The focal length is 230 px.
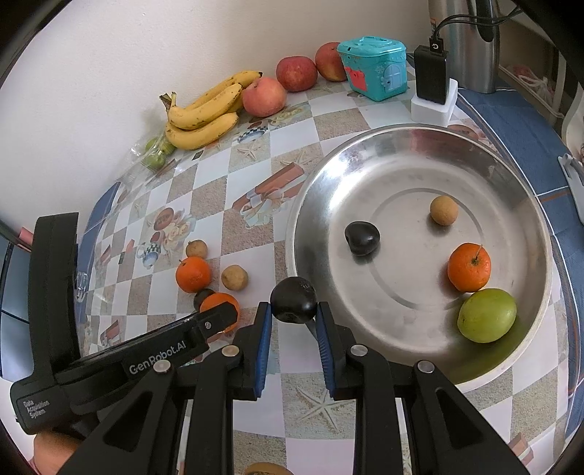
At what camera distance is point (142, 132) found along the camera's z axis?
439 mm

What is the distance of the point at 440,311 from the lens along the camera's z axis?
141 millimetres

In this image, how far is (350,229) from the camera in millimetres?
174

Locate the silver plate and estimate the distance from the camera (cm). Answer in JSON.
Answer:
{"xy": [313, 204], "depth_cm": 19.4}

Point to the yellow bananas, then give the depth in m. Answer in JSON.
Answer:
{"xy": [204, 113], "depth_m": 0.312}

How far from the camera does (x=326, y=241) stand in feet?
0.636

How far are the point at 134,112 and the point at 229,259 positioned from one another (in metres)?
0.510

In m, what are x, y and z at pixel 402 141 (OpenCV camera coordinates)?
(0.112, -0.110, 0.186)

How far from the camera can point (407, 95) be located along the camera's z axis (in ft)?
0.782

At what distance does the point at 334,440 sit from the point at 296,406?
4.5cm

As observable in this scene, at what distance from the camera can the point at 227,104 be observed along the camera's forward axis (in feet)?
1.023

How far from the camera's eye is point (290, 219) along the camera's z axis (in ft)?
0.607

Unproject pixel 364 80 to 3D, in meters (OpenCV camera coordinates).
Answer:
(0.102, -0.234, 0.230)

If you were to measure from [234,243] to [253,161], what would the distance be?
0.396 ft

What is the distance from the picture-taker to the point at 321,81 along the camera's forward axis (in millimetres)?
326

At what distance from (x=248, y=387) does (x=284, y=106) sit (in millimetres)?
388

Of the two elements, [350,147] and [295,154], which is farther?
[295,154]

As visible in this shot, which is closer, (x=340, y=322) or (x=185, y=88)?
(x=340, y=322)

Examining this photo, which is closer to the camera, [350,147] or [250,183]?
[350,147]
